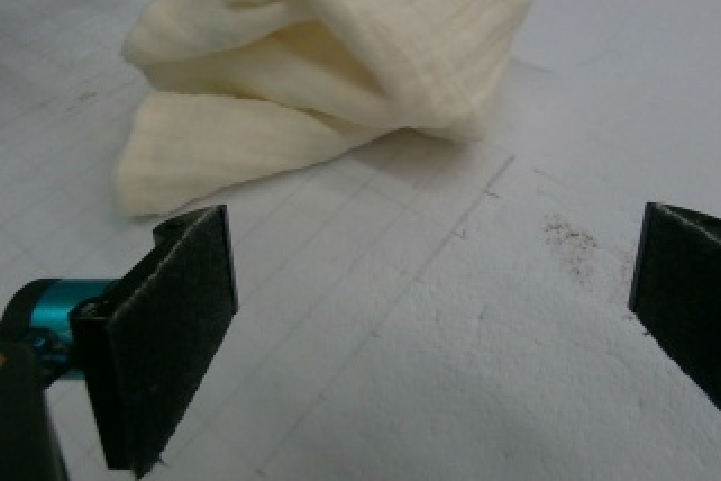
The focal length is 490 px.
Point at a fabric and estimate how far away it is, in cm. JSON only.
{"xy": [340, 46], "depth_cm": 17.5}
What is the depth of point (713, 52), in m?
0.245
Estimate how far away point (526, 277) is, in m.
0.161
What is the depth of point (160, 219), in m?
0.181
